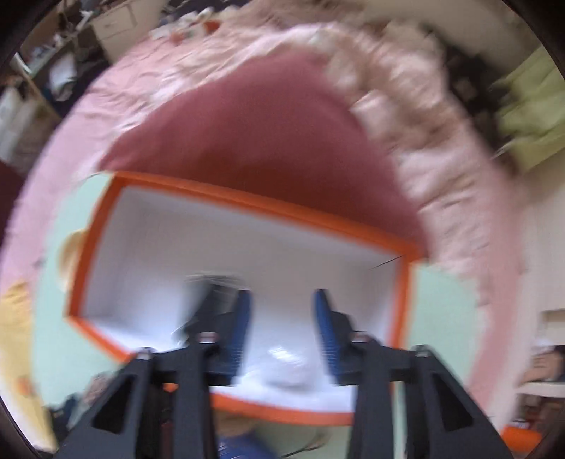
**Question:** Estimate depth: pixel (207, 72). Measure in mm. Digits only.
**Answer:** 304

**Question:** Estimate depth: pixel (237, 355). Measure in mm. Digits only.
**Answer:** 68

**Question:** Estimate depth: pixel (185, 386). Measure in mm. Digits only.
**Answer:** 47

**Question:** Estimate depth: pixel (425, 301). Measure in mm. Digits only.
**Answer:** 171

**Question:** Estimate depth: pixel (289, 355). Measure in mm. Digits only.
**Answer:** 159

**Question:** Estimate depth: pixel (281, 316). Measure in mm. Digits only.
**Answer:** 169

